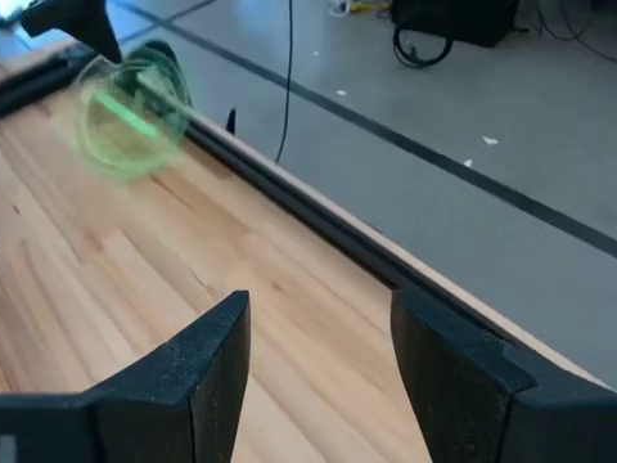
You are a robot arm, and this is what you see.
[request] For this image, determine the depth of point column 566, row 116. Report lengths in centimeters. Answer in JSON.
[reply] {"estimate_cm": 182}
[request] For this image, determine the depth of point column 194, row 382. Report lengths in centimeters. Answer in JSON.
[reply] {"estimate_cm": 6}
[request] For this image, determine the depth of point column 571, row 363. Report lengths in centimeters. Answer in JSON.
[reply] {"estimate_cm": 30}
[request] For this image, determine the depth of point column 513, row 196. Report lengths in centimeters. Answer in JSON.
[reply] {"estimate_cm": 155}
